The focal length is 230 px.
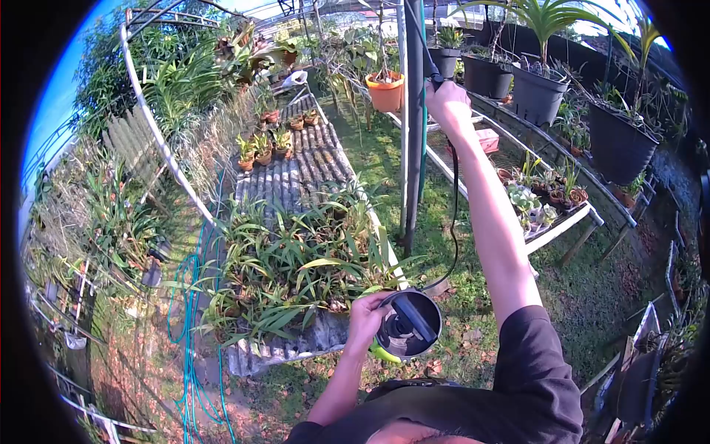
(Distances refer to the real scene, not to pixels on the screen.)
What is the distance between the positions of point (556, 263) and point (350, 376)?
1.956m

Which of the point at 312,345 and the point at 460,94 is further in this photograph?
the point at 312,345

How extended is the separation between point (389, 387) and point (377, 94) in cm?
108.8

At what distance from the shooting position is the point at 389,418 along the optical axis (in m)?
0.226

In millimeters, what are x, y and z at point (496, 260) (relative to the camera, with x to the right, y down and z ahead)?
(194, 51, 304)

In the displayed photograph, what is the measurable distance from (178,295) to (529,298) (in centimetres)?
247.4

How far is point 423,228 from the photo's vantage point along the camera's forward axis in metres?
1.943

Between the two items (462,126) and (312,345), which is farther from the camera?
(312,345)

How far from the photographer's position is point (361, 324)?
1.317ft

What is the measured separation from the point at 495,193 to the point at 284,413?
161.6 centimetres

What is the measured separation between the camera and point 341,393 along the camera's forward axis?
34.7cm

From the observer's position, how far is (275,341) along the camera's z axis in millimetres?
867

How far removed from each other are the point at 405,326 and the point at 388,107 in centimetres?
95.9

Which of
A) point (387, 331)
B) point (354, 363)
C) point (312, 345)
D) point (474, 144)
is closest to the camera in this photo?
point (474, 144)

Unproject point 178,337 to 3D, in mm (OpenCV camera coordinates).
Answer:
(-1606, 931, 1242)

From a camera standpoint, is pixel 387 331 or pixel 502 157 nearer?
pixel 387 331

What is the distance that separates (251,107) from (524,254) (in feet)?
8.986

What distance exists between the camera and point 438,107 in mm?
332

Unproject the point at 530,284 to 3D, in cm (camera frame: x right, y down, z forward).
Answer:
(23.0, 8.2, 25.5)

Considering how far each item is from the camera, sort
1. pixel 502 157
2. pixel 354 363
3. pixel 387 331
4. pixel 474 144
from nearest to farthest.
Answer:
pixel 474 144 → pixel 354 363 → pixel 387 331 → pixel 502 157

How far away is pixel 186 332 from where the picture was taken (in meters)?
1.282

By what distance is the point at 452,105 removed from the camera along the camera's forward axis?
0.318m

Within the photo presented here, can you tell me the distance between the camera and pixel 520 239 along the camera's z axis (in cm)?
28.9
